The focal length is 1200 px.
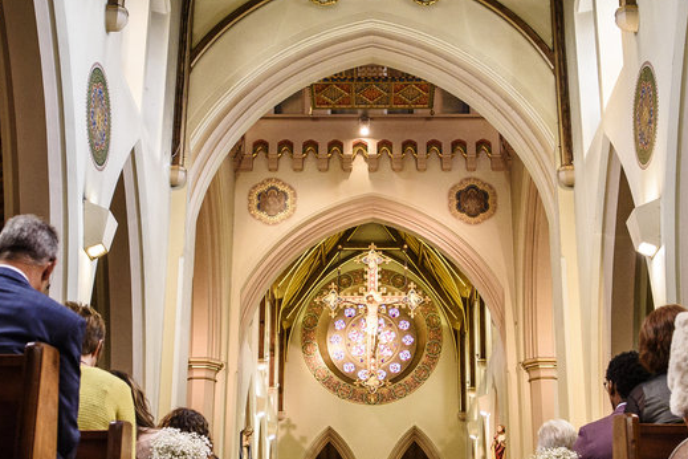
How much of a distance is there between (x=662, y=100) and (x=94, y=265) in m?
3.69

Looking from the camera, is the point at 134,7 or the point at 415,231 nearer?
the point at 134,7

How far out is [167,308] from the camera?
10395 millimetres

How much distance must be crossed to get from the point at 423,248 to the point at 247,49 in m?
9.74

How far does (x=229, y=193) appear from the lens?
579 inches

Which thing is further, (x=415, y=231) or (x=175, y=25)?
(x=415, y=231)

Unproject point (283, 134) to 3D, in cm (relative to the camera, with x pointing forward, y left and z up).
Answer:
(1486, 75, 117)

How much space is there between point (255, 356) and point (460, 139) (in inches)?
208

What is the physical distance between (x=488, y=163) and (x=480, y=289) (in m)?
1.56

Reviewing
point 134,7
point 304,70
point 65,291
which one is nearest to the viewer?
point 65,291

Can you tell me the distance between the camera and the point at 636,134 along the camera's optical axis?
8.06 metres

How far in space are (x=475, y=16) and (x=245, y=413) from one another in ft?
26.3

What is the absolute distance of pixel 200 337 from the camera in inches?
550

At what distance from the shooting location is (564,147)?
10.2 metres

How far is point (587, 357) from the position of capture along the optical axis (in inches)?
382

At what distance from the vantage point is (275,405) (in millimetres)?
21036

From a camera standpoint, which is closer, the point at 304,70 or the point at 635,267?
the point at 635,267

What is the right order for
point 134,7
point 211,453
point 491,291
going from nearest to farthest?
1. point 211,453
2. point 134,7
3. point 491,291

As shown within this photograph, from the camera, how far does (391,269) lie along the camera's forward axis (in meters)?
21.5

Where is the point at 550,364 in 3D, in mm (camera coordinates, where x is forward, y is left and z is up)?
(13876, -2396, -1561)

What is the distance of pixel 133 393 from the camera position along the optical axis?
393 centimetres

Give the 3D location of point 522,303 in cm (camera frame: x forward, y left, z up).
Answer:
(1415, -211, -87)

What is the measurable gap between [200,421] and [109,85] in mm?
4208
